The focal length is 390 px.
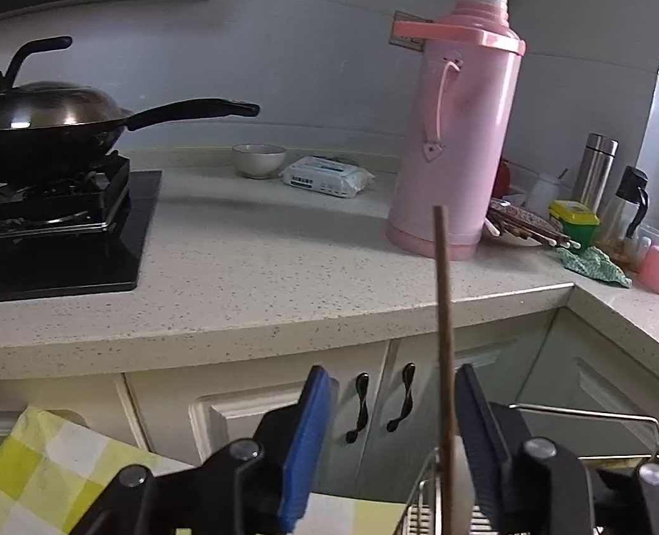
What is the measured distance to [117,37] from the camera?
0.618 metres

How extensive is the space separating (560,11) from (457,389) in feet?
3.241

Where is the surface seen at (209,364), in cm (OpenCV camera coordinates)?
(-11.9, 9.2, 35.6)

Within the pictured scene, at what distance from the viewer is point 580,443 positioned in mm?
482

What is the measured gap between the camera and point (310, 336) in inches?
13.81

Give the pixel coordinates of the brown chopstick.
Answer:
[445,370]

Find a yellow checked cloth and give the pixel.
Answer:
[17,496]

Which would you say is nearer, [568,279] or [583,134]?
[568,279]

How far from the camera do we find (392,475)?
58.6 cm

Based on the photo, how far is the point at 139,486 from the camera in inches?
2.64

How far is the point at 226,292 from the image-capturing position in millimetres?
367

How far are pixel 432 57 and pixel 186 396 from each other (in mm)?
468

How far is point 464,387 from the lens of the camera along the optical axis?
0.104 meters

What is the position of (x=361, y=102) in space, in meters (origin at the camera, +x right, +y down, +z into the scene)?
(0.066, -0.396, 0.872)

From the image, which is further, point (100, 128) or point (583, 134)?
point (583, 134)

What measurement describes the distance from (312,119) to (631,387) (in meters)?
0.827

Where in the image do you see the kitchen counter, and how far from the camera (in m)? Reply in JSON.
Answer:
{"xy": [282, 270], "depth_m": 0.418}

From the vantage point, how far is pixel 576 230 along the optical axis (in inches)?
22.17

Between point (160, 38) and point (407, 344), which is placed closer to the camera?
point (407, 344)

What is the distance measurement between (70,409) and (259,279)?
25.0cm
